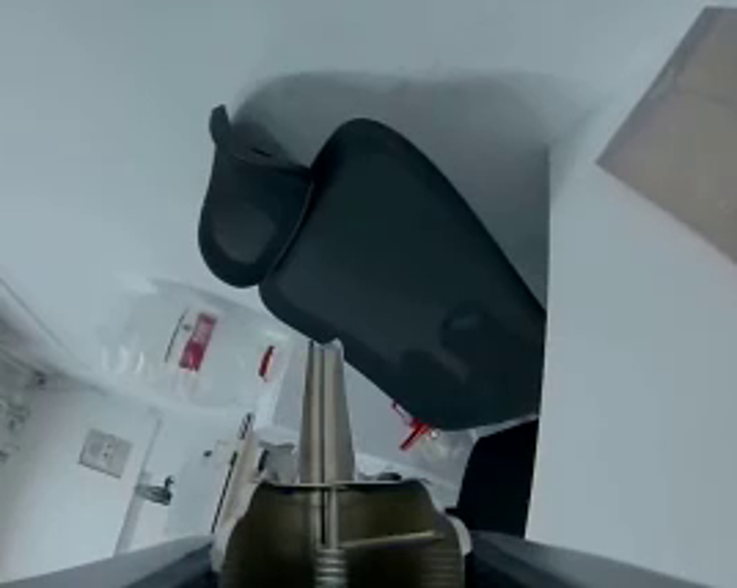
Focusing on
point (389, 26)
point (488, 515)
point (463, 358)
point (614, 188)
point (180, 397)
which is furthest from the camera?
point (180, 397)

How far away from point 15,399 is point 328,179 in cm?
591.3

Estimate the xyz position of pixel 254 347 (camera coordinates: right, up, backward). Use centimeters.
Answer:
(-34.7, -16.0, -123.1)

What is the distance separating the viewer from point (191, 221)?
87.1cm

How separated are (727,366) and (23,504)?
6438 mm

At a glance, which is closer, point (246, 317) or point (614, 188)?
point (614, 188)

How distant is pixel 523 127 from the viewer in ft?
1.67

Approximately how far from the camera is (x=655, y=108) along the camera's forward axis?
31.1 cm

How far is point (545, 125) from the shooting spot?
0.49 m

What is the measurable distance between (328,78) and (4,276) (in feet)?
6.48

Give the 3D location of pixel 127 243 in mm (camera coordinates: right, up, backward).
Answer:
(-637, 147, -1019)

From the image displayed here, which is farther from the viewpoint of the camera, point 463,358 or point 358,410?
point 358,410

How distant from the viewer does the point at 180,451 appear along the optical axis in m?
5.15

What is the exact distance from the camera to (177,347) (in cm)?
112.1

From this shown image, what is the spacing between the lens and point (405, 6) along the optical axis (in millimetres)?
411

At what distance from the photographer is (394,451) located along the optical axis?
1202 mm

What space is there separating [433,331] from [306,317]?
0.29 metres

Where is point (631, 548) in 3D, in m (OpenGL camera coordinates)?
(0.183, -0.169, -0.229)

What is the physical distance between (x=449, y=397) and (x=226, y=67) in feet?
2.22

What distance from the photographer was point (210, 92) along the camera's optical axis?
559 mm

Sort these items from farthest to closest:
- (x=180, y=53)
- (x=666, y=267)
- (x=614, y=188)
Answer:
(x=180, y=53) → (x=614, y=188) → (x=666, y=267)

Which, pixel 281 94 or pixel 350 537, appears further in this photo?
pixel 281 94

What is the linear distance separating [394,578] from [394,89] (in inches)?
21.15
